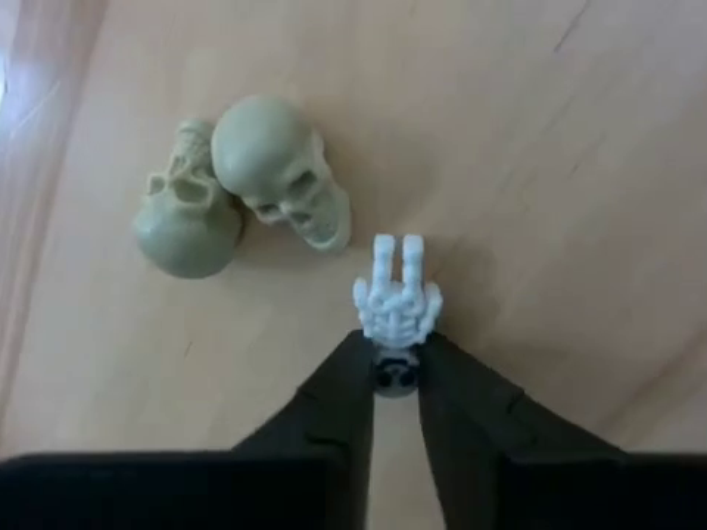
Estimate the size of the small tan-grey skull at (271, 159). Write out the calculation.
Real span: about 3.6 cm
Edge pixels: (225, 113), (350, 238)
Apparent span = sqrt((350 - 225)^2 + (238 - 113)^2) = 177 px
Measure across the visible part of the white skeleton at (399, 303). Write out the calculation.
Real span: about 2.4 cm
Edge pixels: (376, 235), (413, 345)
Apparent span = sqrt((413 - 376)^2 + (345 - 235)^2) = 116 px
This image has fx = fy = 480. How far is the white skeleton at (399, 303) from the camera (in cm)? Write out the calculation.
Depth = focal length * real span / apparent span = 480 * 2.4 / 116 = 9.9 cm
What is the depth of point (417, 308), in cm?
9.6
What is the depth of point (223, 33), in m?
0.101
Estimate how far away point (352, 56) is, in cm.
9.5
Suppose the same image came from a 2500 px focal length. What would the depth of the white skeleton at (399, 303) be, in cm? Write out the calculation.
Depth = focal length * real span / apparent span = 2500 * 2.4 / 116 = 51.7 cm
